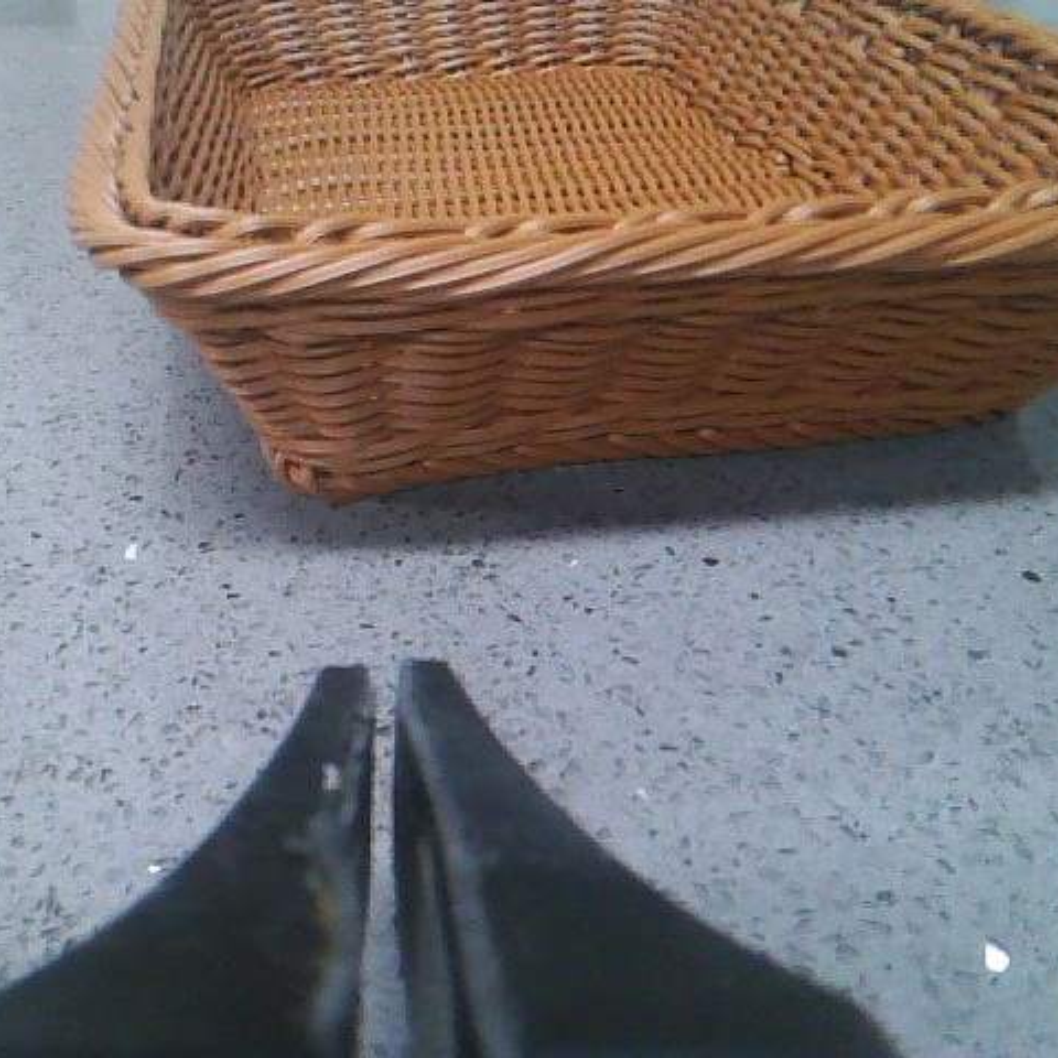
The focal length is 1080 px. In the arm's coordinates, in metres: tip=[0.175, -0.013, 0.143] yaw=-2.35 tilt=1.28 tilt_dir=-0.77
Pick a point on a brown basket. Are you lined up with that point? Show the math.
Brown basket: at (596, 331)
Spot straight below the gripper: (363, 982)
Offset right in the picture ≈ 0.037 m
Offset up in the picture ≈ 0.091 m
Picture right, in the arm's axes = (cos(yaw), sin(yaw)) = (cos(-2.35), sin(-2.35)) = (-0.703, -0.711)
Picture up, in the arm's axes = (-sin(yaw), cos(yaw)) = (0.711, -0.703)
Move = offset right × picture right + offset up × picture up = 0.037 × (-0.703, -0.711) + 0.091 × (0.711, -0.703) = (0.039, -0.090) m
Goal = tip + move = (0.175, -0.013) + (0.039, -0.090) = (0.214, -0.103) m
Distance to move = √(0.039² + (-0.090)²) = 0.098 m
Lined up (within 0.02 m)? 0.098 ≥ 0.02, so no
